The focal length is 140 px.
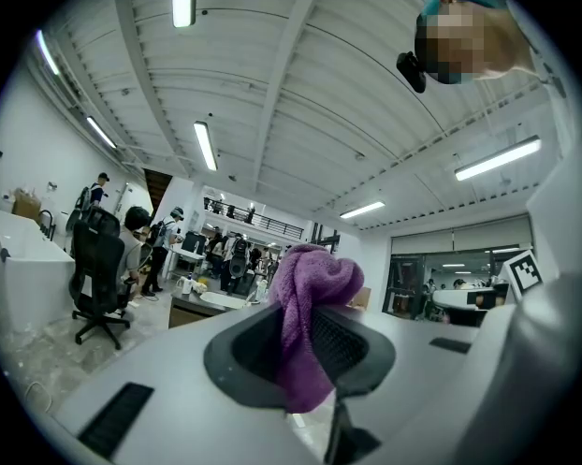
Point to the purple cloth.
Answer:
(308,302)

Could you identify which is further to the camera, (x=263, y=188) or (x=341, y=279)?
(x=263, y=188)

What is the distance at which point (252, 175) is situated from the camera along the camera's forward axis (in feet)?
9.784

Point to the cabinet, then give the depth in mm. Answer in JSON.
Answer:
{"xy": [197, 311], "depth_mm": 811}

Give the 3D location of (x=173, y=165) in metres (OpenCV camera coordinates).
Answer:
(-3.126, -1.807, 2.950)

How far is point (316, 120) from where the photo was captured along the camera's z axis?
141.9cm

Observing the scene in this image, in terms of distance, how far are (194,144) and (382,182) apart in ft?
11.595

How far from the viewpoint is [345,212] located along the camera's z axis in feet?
9.796

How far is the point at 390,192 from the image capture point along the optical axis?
7.483 ft

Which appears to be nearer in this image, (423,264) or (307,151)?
(307,151)

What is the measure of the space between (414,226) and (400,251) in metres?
0.769

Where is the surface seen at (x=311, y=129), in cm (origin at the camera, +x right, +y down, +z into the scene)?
(25.3, -131.9, 157.5)

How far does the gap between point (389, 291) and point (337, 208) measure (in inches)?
107.67

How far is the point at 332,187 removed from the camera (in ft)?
8.928

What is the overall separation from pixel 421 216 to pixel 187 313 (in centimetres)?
427.7

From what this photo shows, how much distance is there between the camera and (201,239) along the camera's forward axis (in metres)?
3.299

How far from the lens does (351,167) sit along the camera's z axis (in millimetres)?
2047

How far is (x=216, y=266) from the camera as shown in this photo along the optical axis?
3.418m

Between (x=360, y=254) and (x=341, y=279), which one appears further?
(x=360, y=254)
